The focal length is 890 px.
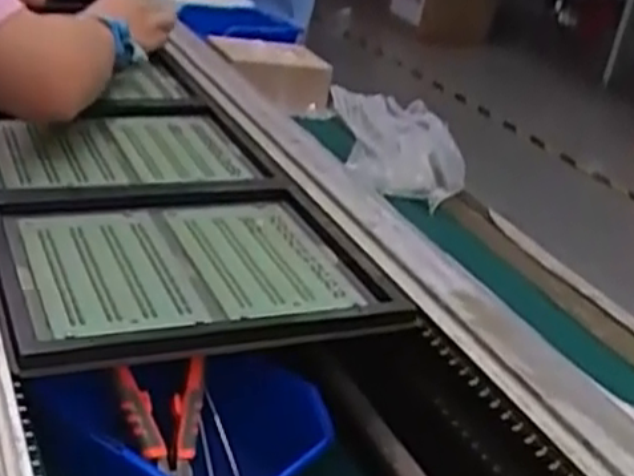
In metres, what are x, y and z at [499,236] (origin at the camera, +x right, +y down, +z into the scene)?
(0.157, -0.002, 0.781)

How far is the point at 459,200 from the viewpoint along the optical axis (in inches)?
32.87

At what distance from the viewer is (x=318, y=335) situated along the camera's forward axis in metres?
0.491

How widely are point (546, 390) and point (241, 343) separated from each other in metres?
0.158

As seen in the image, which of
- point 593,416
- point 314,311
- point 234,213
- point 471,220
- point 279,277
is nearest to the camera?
point 593,416

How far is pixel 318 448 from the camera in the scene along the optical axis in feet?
1.660

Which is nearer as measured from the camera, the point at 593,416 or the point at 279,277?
the point at 593,416

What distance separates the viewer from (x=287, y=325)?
1.558 ft

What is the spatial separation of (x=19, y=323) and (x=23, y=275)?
5.9cm

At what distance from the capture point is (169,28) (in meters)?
0.919

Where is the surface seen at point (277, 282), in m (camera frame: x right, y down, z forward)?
(-0.024, 0.027, 0.534)

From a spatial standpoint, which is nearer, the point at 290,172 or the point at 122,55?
the point at 290,172

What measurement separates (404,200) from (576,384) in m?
0.396

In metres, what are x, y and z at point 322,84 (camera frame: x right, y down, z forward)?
(0.006, -0.178, 1.036)

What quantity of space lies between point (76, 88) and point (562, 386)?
1.851 ft

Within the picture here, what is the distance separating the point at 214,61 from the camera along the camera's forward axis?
88.6 cm

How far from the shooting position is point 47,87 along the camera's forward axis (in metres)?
0.854

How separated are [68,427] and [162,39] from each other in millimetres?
578

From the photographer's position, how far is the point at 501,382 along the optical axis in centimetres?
46.8

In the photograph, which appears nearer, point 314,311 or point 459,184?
point 314,311

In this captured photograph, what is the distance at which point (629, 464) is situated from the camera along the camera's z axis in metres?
0.411

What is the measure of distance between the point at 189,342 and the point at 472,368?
0.152 m

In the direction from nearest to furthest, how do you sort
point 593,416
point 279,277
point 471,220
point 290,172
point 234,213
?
point 593,416
point 279,277
point 234,213
point 290,172
point 471,220
